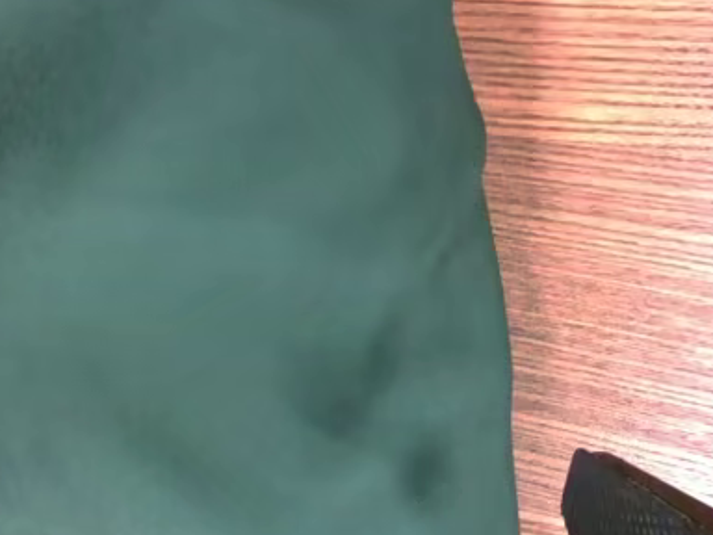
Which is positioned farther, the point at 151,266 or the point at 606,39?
the point at 151,266

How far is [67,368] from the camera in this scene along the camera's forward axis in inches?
8.03

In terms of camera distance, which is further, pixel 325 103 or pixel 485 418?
pixel 485 418

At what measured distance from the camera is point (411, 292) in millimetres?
181

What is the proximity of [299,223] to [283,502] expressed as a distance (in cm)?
9.4

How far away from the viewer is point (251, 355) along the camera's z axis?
190 millimetres

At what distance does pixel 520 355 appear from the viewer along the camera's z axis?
193 mm

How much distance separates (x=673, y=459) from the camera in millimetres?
194

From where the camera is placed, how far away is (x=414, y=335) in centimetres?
18.4

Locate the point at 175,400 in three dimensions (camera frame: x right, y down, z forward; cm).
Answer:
(-6.1, 4.5, 19.8)

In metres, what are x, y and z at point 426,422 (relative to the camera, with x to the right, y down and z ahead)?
(0.021, 0.048, 0.191)

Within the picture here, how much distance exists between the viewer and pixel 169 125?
17.8cm

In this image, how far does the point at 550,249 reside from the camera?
184 millimetres

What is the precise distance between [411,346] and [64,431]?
130 mm

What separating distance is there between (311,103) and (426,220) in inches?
1.86

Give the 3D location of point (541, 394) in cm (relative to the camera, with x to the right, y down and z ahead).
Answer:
(5.6, 3.9, 19.5)

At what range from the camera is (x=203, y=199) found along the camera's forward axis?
182 millimetres

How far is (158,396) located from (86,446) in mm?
38

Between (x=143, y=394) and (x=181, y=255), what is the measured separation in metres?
0.052

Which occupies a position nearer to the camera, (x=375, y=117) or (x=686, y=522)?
(x=686, y=522)

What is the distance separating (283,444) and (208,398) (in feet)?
0.094

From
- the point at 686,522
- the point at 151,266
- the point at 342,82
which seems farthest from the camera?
the point at 151,266

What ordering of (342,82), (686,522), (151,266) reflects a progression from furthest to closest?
(151,266) → (342,82) → (686,522)
